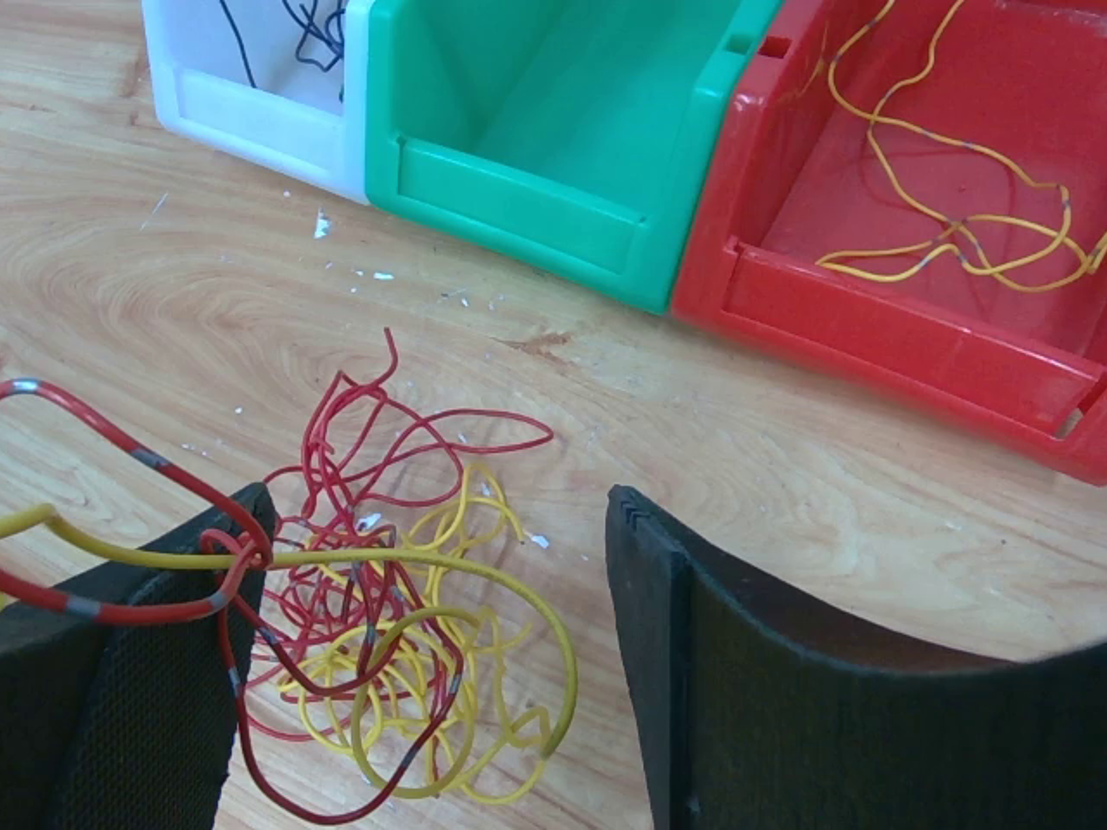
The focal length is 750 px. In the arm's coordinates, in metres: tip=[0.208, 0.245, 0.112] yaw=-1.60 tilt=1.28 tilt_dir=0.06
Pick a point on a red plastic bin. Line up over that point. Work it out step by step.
Red plastic bin: pixel (1066, 370)
Spot straight below the gripper: (542, 591)
Gap right in the picture ~ 0.140 m
Gap up in the picture ~ 0.039 m
Picture right, in the arm's axes = (cos(yaw), sin(yaw)) = (cos(-1.60), sin(-1.60)) = (-0.029, -1.000)
Picture up, in the arm's axes = (-sin(yaw), cos(yaw)) = (1.000, -0.029)
Move = gap right * picture right + gap up * picture up = 0.140 * (-0.029, -1.000) + 0.039 * (1.000, -0.029) = (0.035, -0.141) m
Target = tip + move = (0.208, 0.245) + (0.035, -0.141) = (0.243, 0.104) m
Length of the move = sqrt(0.035**2 + (-0.141)**2) = 0.145 m
Already lined up (within 0.02 m)? 0.145 >= 0.02, so no
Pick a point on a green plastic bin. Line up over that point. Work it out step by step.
Green plastic bin: pixel (550, 99)
Spot straight below the gripper: (542, 591)
Gap right in the picture ~ 0.012 m
Gap up in the picture ~ 0.195 m
Picture right, in the arm's axes = (cos(yaw), sin(yaw)) = (cos(-1.60), sin(-1.60)) = (-0.029, -1.000)
Picture up, in the arm's axes = (-sin(yaw), cos(yaw)) = (1.000, -0.029)
Move = gap right * picture right + gap up * picture up = 0.012 * (-0.029, -1.000) + 0.195 * (1.000, -0.029) = (0.195, -0.018) m
Target = tip + move = (0.208, 0.245) + (0.195, -0.018) = (0.403, 0.227) m
Length of the move = sqrt(0.195**2 + (-0.018)**2) = 0.196 m
Already lined up (within 0.02 m)? 0.196 >= 0.02, so no
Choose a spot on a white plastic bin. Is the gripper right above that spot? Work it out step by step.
White plastic bin: pixel (286, 125)
Spot straight below the gripper: (542, 591)
Gap right in the picture ~ -0.085 m
Gap up in the picture ~ 0.174 m
Picture right, in the arm's axes = (cos(yaw), sin(yaw)) = (cos(-1.60), sin(-1.60)) = (-0.029, -1.000)
Picture up, in the arm's axes = (-sin(yaw), cos(yaw)) = (1.000, -0.029)
Move = gap right * picture right + gap up * picture up = -0.085 * (-0.029, -1.000) + 0.174 * (1.000, -0.029) = (0.176, 0.080) m
Target = tip + move = (0.208, 0.245) + (0.176, 0.080) = (0.384, 0.325) m
Length of the move = sqrt(0.176**2 + 0.080**2) = 0.193 m
Lined up (within 0.02 m)? 0.193 >= 0.02, so no
